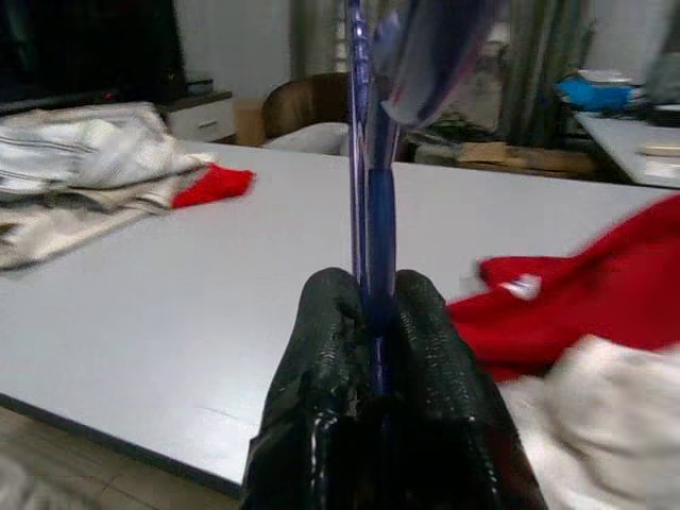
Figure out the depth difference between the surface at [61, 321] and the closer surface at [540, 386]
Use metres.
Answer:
Looks like 0.105 m.
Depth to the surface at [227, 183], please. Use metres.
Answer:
Around 0.637 m.
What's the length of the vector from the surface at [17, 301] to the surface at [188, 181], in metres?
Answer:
~0.281 m
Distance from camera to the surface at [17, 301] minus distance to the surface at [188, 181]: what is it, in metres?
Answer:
-0.222 m, approximately.
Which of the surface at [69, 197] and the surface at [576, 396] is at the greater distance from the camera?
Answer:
That's the surface at [69, 197].
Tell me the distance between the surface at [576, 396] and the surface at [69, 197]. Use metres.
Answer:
Just about 0.573 m.
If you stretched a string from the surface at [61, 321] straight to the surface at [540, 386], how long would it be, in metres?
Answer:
Straight line: 0.394 m.
